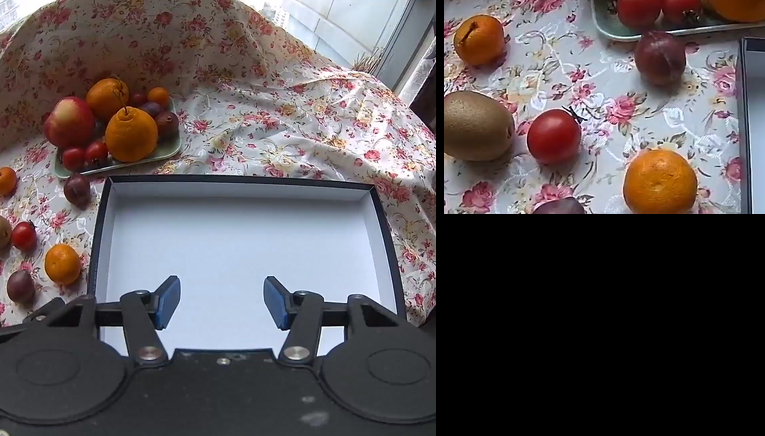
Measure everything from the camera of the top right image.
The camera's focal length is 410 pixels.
(1) To pick up the cherry tomato seen at (553,136), how wide is it across? Roughly is fine. Spell it out.
Solution: thirty-five millimetres
(2) I'd like to know the width of the plum seen at (660,57). Roughly is fine. Spell it out.
Solution: thirty-five millimetres
(3) distance from camera to the plum seen at (660,57)? Roughly is fine. Spell it out.
Solution: two hundred sixty-seven millimetres
(4) How far from the camera would you say the kiwi seen at (472,125) is? Roughly is fine. Spell it out.
Solution: two hundred thirty-eight millimetres
